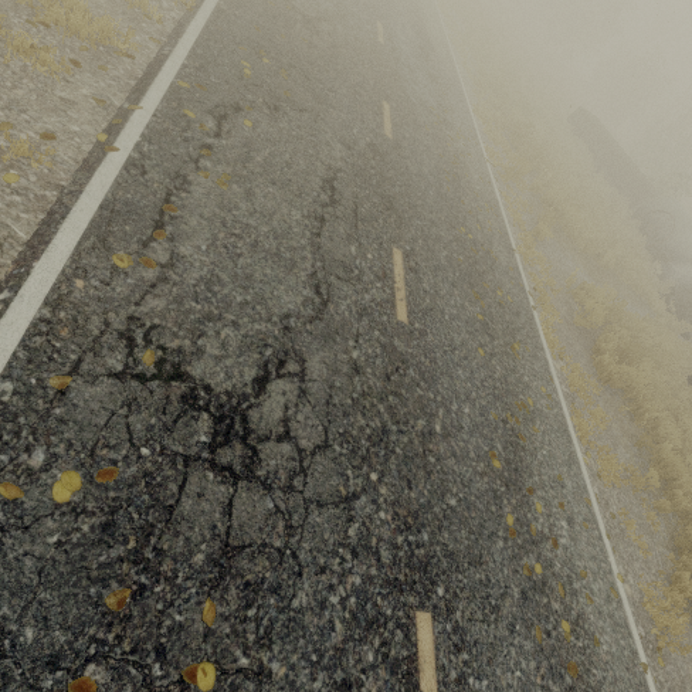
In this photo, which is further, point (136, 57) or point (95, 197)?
point (136, 57)

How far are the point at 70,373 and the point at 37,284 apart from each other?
85 centimetres

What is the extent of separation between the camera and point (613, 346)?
9.88 meters

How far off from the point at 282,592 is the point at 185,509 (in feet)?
3.11

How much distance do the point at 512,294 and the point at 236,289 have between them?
5916mm

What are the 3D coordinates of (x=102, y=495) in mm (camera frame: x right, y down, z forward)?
(-1639, 1024, 3095)

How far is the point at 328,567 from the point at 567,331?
840cm

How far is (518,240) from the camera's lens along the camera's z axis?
1120 cm

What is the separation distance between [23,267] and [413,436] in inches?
152

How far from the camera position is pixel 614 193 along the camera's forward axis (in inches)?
883

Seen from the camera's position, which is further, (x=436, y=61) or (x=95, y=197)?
(x=436, y=61)

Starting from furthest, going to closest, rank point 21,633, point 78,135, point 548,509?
point 548,509 > point 78,135 > point 21,633

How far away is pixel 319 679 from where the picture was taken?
305cm

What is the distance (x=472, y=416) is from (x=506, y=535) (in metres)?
1.52

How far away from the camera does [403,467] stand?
4.60 m

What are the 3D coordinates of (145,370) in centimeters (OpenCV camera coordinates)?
(-162, 22, 378)

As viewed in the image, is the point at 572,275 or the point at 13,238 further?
the point at 572,275

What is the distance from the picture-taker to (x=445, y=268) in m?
7.60

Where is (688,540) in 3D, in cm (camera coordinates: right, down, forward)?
(619, 353, 760)

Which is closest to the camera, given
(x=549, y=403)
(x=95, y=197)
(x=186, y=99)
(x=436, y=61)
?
(x=95, y=197)

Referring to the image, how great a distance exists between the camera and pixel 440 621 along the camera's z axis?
12.5 feet

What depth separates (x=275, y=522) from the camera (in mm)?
3559
